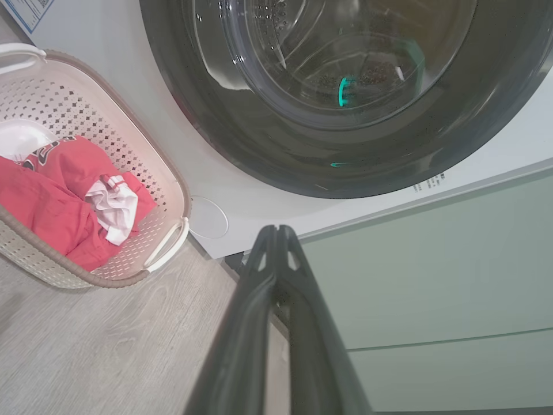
Prompt: Which of the two, the surface at <443, 138> or the surface at <282, 119>, is further from the camera?
Response: The farther one is the surface at <282, 119>.

Prompt: What's the camera depth reading for the surface at <4, 238>?
Response: The camera is 328 millimeters from the surface at <4, 238>.

Prompt: At what distance from the camera does the surface at <534, 136> appear?
Response: That's 372 millimeters.

Prompt: Please give distance of the surface at <443, 138> from the surface at <282, 119>.
Response: 228 millimeters

Prompt: How far is the surface at <156, 301> from me, looking through this camera?
Response: About 567 millimeters from the camera.

Prompt: How far off is the surface at <14, 200> from the surface at <4, 238>?
Response: 49 millimeters

Prompt: The surface at <534, 136> is how far from the surface at <156, 301>?
Response: Somewhere around 692 millimeters.

Prompt: Tell me the distance between the camera and the surface at <14, 200>.
Response: Roughly 348 millimeters from the viewpoint.

